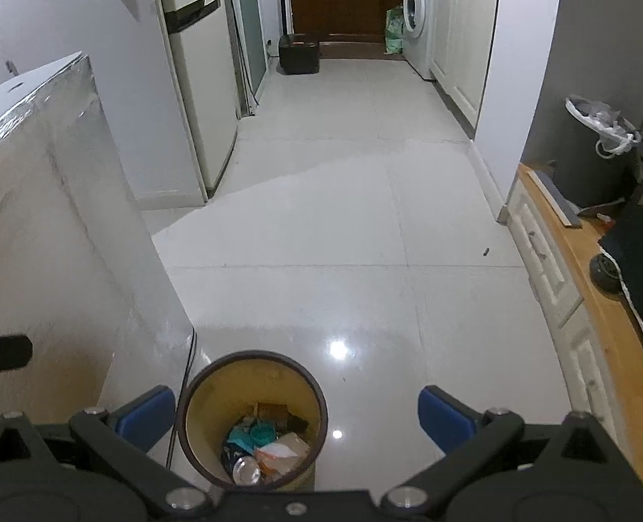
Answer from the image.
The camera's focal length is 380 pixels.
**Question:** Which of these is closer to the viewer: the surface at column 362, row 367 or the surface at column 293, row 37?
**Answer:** surface at column 362, row 367

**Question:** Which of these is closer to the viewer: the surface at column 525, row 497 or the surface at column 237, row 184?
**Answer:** surface at column 525, row 497

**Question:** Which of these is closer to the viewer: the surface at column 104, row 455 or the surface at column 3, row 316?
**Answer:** surface at column 104, row 455

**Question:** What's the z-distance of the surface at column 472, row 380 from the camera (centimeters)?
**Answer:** 85.0

